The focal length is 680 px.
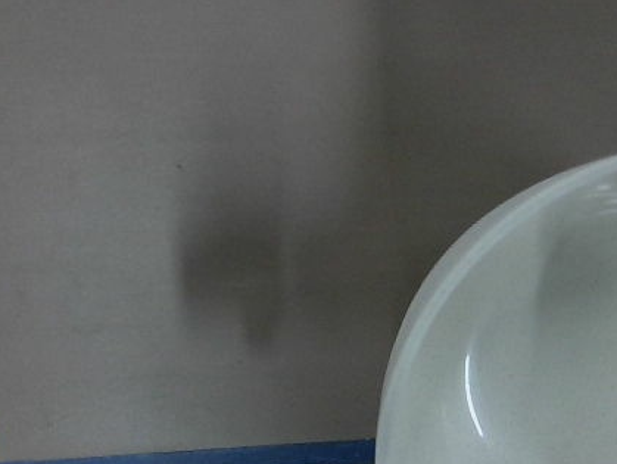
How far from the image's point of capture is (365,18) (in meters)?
0.207

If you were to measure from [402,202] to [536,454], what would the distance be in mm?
101

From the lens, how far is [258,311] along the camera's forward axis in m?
0.221

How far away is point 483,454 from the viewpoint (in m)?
0.231

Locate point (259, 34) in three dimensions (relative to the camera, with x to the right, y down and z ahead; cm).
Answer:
(-1.5, -5.9, 20.6)

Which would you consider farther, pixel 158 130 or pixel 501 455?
pixel 501 455

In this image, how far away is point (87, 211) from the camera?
8.39 inches

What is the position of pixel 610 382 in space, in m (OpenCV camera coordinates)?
(0.104, 0.052, 0.232)

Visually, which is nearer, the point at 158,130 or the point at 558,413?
the point at 158,130

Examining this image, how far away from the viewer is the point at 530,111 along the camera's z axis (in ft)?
0.703

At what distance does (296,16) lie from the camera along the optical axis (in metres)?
0.206

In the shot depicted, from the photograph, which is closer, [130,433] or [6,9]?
[6,9]

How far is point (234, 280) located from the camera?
0.719ft

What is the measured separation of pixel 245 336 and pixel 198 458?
4.6cm

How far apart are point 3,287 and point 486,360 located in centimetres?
15.8

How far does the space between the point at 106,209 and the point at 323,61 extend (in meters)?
0.081

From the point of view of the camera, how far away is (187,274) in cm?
21.8

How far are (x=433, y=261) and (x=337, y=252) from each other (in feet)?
0.103

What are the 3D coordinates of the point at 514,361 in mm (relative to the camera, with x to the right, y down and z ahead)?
(69, 44, 228)

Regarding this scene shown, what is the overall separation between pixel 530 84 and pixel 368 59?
5.1 centimetres

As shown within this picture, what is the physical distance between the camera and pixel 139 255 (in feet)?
0.709
